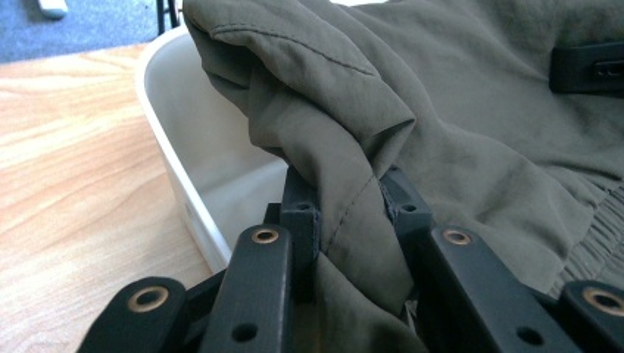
- Tell me the distance between the camera and the tub wall located at (199, 147). In metres, please.
- Around 0.186 m.
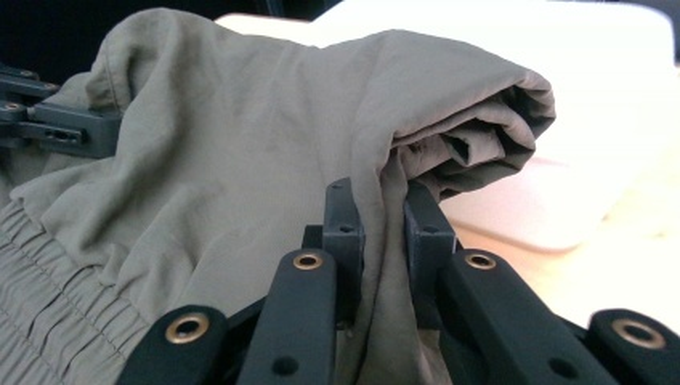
- Tell me the distance between the camera and the surface at (634, 360). In metres, please.
- Around 0.050 m.
